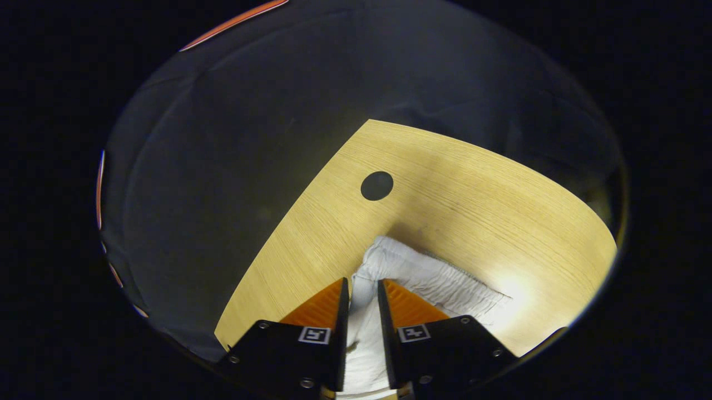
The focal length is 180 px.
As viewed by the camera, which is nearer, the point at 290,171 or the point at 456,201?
the point at 456,201

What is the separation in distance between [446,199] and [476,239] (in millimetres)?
69

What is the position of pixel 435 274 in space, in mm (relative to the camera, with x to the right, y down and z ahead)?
(78, 78, 152)

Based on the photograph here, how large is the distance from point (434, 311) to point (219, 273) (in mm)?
420

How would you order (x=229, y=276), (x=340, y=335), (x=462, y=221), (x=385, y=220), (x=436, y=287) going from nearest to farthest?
(x=340, y=335) < (x=436, y=287) < (x=462, y=221) < (x=385, y=220) < (x=229, y=276)

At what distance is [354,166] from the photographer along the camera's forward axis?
0.32 m

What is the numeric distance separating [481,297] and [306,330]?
168 millimetres

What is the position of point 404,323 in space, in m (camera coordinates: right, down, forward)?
(0.026, 0.074, 0.075)

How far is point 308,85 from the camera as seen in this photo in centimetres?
23.6

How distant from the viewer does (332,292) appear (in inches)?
4.61

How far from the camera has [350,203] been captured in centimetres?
27.9

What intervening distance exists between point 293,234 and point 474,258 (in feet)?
0.95

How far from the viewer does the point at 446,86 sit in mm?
299

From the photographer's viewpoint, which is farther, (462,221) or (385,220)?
(385,220)

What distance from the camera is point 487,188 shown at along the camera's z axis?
0.611 feet

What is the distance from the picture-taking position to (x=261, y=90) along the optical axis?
19.0 centimetres

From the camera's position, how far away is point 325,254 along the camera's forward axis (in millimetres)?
256

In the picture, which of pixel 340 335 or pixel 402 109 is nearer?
pixel 340 335

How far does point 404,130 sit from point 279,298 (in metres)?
0.42

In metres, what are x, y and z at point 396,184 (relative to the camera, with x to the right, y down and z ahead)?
(0.058, -0.033, 0.255)

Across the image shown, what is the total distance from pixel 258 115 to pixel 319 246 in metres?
0.26

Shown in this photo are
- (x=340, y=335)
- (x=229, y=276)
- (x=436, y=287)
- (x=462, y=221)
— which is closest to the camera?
(x=340, y=335)

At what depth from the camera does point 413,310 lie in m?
0.09
